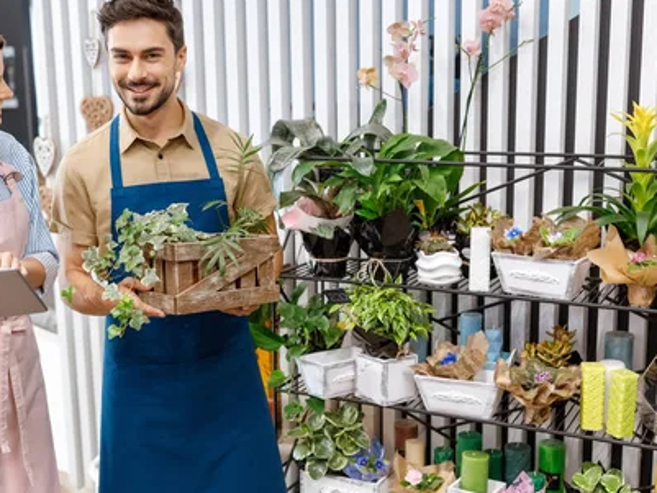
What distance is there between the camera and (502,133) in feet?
8.98

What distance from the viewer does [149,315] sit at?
2236 millimetres

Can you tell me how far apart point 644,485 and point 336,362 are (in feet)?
3.03

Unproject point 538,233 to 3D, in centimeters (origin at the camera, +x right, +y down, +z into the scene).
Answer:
(53, -3, 250)

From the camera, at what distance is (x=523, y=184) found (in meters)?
2.73

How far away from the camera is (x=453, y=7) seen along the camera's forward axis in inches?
108

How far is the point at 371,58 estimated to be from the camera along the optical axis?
113 inches

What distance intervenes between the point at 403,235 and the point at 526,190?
0.39 metres

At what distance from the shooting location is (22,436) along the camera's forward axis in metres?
2.31

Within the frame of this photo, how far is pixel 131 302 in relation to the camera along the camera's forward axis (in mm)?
2157

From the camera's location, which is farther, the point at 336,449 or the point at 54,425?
the point at 54,425

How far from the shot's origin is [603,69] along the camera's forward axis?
263 centimetres

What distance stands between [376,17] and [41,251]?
115cm

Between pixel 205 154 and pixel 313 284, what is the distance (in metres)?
0.83

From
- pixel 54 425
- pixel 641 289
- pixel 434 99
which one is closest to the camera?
pixel 641 289

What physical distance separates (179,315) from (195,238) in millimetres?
227

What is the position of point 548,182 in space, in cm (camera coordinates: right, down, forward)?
(60, -17, 271)

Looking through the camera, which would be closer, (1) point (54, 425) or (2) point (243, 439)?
(2) point (243, 439)

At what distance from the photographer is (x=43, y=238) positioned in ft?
7.87

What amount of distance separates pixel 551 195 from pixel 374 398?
73 cm

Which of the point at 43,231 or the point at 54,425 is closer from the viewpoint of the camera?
the point at 43,231

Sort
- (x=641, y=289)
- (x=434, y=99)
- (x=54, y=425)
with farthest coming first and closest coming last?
(x=54, y=425)
(x=434, y=99)
(x=641, y=289)

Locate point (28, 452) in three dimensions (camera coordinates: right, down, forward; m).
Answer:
(-0.71, 0.49, 2.34)
